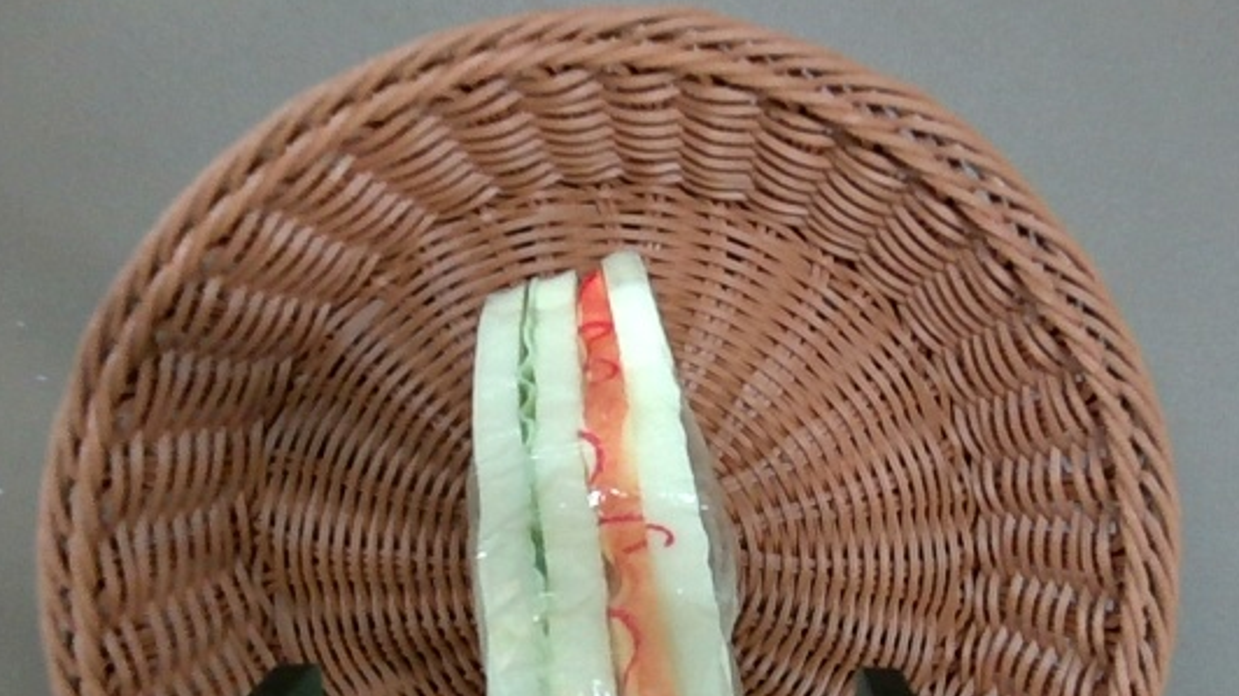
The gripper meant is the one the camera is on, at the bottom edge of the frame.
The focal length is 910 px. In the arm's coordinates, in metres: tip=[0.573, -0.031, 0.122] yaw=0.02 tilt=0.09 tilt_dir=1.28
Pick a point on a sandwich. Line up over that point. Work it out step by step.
Sandwich: at (602, 594)
Spot straight below the gripper: (598, 662)
Gap right in the image ≈ 0.001 m
Gap up in the image ≈ 0.011 m
Image right, in the arm's axes = (cos(yaw), sin(yaw)) = (cos(0.02), sin(0.02)) = (1.000, 0.020)
Image up, in the arm's axes = (-sin(yaw), cos(yaw)) = (-0.020, 1.000)
Move = gap right × image right + gap up × image up = 0.001 × (1.000, 0.020) + 0.011 × (-0.020, 1.000) = (0.001, 0.011) m
Goal = tip + move = (0.573, -0.031) + (0.001, 0.011) = (0.574, -0.020) m
Length of the move = √(0.001² + 0.011²) = 0.011 m
Already lined up (within 0.02 m)? 0.011 < 0.02, so yes
